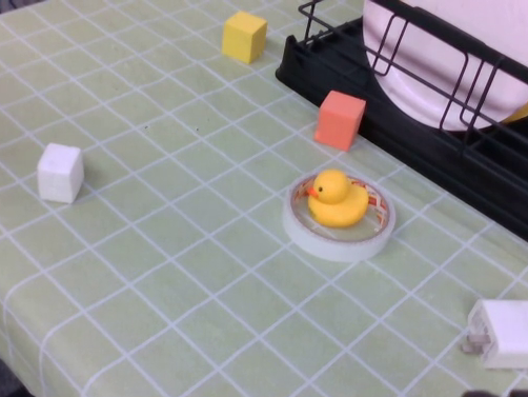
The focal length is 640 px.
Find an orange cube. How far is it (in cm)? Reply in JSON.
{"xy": [341, 111], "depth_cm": 56.0}
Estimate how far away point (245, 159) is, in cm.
56.1
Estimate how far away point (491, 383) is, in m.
0.445
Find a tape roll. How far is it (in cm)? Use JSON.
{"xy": [358, 242], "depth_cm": 49.5}
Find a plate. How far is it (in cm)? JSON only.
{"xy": [523, 28], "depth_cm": 54.7}
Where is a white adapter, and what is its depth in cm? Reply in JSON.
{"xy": [514, 334], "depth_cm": 44.1}
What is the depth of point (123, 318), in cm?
44.4
